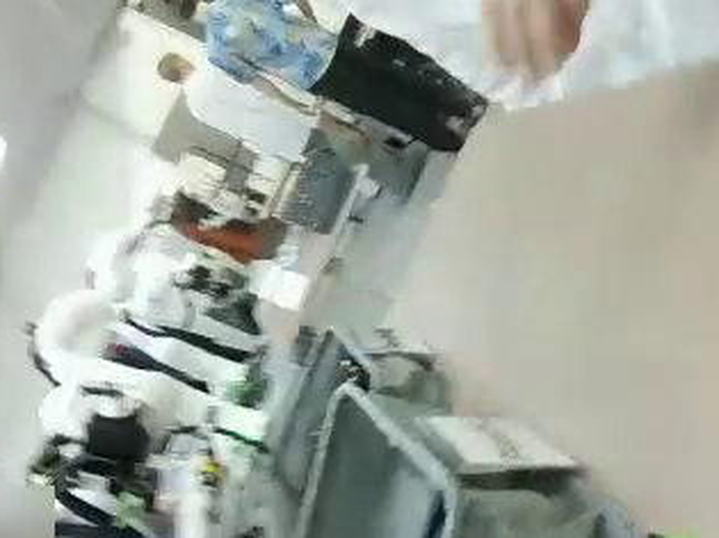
**Which of the spot at <475, 199> and the spot at <665, 527> is at the front, depth-wise? Tell me briefly.**
Closer: the spot at <665, 527>

**The spot at <320, 470> nearer to the lens than the spot at <268, 10>?**
Yes

**Please identify which of the spot at <503, 324> and the spot at <592, 345> is nearest the camera. Answer in a sentence.**
That's the spot at <592, 345>.

**Report the depth value at the spot at <386, 137>. Tell me briefly.**
Around 528.4 cm.

